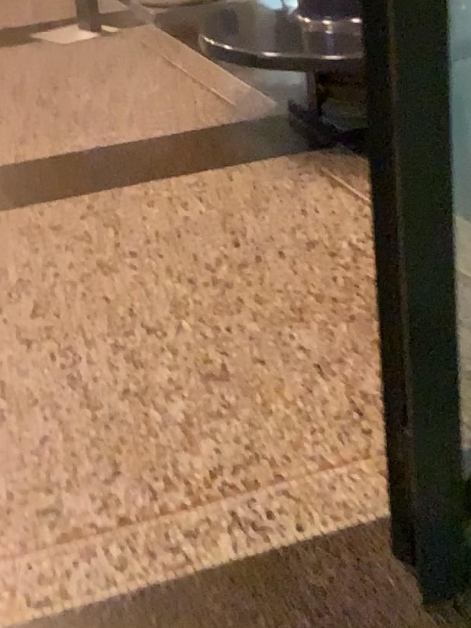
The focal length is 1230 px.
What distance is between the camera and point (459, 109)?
2.30m

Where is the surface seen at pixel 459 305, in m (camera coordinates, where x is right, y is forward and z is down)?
(0.44, 2.44, -0.02)

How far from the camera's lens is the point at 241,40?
4.42m

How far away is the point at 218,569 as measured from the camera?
7.84 feet

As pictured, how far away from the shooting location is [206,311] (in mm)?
3421

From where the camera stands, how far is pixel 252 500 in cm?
258

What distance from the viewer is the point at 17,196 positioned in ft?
14.4

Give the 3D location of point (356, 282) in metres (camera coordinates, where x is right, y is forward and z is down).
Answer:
(0.34, 3.51, -0.09)

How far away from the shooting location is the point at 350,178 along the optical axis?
430 centimetres

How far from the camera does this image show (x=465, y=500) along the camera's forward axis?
2.42 metres

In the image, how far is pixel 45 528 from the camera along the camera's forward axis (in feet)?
8.36

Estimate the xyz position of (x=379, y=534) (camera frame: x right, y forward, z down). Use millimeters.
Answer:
(273, 2422, 416)
